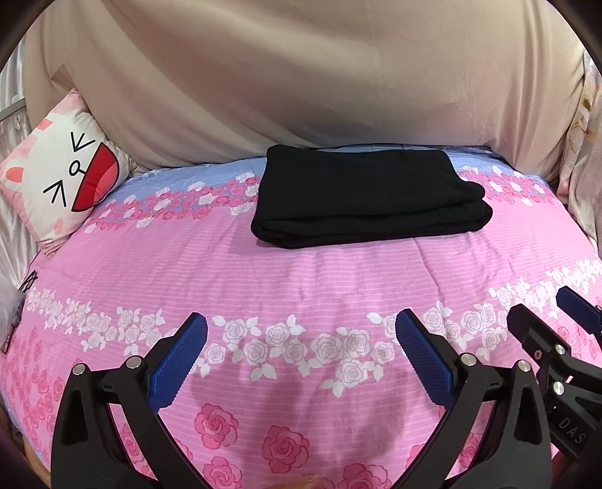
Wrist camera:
In this picture, how far from the camera is the surface at (180, 200)? Answer: approx. 38.6 centimeters
How far from the camera would you say the surface at (205, 217) is? Answer: approx. 33.3 centimeters
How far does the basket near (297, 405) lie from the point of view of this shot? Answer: no basket visible
